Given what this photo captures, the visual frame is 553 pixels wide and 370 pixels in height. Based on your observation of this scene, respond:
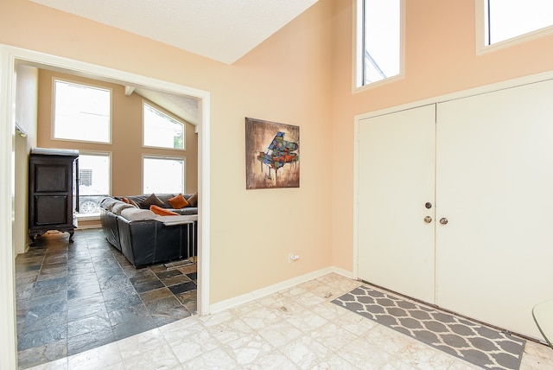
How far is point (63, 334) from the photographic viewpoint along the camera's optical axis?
2139mm

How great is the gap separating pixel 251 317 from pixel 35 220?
4737 millimetres

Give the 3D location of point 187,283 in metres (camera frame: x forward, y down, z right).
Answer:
(3.23, 1.26, -1.13)

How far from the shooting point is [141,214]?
3.68 m

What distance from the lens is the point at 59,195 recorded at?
15.7 ft

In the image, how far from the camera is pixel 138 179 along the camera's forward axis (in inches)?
301

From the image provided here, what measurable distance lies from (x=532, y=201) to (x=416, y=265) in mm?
1166

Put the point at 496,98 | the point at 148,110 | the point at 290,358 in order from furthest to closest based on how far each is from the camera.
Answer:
the point at 148,110, the point at 496,98, the point at 290,358

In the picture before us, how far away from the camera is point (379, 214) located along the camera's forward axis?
3.10 meters

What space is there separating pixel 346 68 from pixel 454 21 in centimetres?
124

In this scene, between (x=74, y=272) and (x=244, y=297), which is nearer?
(x=244, y=297)

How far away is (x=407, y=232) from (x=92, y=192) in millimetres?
7777

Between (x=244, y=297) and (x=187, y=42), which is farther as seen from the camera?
(x=244, y=297)

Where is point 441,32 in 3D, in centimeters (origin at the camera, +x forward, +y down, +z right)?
(257, -155, 168)

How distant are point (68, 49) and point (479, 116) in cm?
344

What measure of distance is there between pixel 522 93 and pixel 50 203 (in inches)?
272

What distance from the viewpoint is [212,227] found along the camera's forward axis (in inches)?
98.8

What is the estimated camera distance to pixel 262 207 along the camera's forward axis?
9.50ft

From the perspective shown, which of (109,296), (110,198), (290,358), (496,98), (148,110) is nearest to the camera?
(290,358)

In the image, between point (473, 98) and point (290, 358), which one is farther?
point (473, 98)

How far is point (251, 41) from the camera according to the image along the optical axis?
7.06 ft

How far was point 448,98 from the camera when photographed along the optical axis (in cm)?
251

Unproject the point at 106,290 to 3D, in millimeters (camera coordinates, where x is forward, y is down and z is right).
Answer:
(2967, 1245, -1998)
